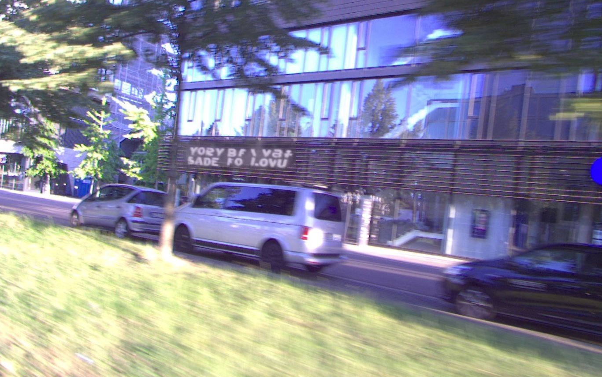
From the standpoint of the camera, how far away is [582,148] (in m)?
15.7

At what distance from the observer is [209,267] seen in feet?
30.2

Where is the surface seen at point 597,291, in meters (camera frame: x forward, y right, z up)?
(5.90, 4.32, -1.44)

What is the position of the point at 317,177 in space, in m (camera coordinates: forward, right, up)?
(24.26, 0.95, 0.55)

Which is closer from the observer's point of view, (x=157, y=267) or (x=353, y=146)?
(x=157, y=267)

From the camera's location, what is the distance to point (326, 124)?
2409 centimetres

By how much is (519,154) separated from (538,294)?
486 inches

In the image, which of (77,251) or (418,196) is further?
(418,196)

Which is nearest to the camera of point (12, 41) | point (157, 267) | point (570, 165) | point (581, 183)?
point (12, 41)

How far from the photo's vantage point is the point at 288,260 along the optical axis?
30.7 ft

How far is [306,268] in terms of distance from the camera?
1098 centimetres

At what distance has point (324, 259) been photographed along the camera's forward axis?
9518 mm

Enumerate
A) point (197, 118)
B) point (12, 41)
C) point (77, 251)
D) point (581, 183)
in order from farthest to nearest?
1. point (197, 118)
2. point (581, 183)
3. point (77, 251)
4. point (12, 41)

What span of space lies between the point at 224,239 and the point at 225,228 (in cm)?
27

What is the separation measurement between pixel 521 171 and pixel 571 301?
40.4 feet

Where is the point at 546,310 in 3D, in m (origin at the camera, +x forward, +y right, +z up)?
(6.28, 3.78, -1.79)

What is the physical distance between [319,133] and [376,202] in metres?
4.60

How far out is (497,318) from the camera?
750cm

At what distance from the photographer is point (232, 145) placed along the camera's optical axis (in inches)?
1062

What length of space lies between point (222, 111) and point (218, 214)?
59.4ft

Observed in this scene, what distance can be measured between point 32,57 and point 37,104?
7.75 meters

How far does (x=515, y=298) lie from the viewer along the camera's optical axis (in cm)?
663

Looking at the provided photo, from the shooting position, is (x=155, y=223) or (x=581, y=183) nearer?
(x=155, y=223)
